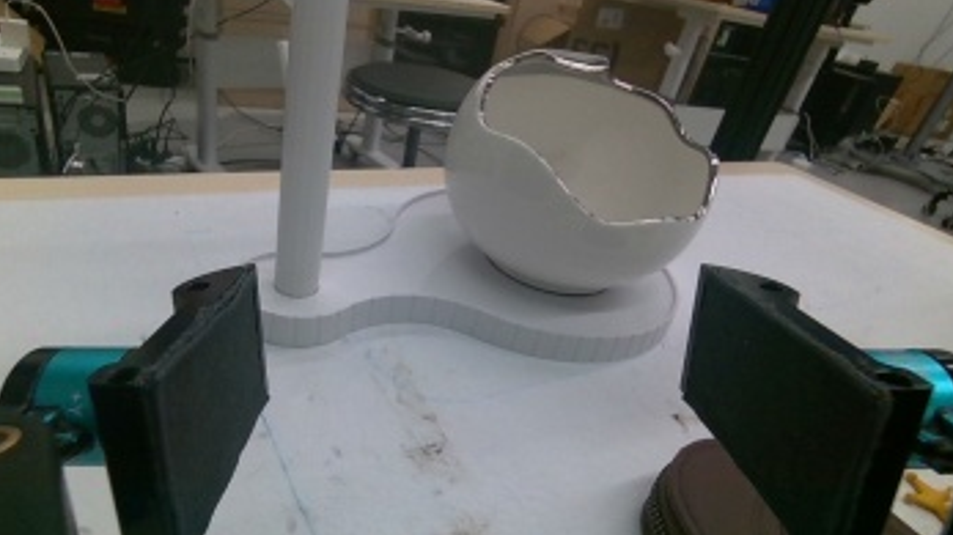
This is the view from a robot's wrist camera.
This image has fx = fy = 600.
Question: The white egg-shaped bowl @ x=591, y=218 is how far from the camera? I need it in cm. Reply in plain English.
Answer: The distance from the camera to the white egg-shaped bowl @ x=591, y=218 is 25.8 cm.

Question: is the white egg-shaped bowl @ x=591, y=218 over 25 cm wide
Reply YES or NO.
Answer: NO.

